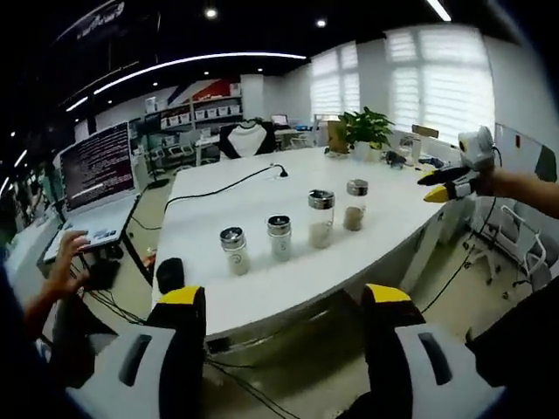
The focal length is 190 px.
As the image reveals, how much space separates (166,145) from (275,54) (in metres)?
3.68

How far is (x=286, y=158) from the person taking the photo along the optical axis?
47.14 inches

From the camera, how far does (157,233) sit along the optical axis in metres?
1.76

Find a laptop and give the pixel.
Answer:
[96, 178]

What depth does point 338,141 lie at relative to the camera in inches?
49.29

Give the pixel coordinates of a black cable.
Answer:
(219, 191)

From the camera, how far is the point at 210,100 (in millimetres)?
4148

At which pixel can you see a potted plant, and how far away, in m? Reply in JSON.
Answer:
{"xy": [366, 131], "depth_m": 1.044}

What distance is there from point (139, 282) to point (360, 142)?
2029mm

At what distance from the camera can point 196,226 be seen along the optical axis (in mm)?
493

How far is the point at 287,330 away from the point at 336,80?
4080mm

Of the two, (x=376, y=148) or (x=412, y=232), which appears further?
(x=376, y=148)

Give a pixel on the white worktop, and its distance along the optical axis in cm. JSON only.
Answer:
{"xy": [262, 209], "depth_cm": 57.4}

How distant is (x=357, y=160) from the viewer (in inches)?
44.72

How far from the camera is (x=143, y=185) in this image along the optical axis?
3026mm

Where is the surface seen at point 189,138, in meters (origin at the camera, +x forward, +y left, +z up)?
(3.903, 2.383, 1.729)

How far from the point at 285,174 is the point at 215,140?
8.761 ft

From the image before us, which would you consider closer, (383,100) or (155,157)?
(383,100)

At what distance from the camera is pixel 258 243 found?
16.64 inches

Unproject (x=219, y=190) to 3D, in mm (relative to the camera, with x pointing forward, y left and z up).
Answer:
(710, 267, 69)

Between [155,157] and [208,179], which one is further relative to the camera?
[155,157]
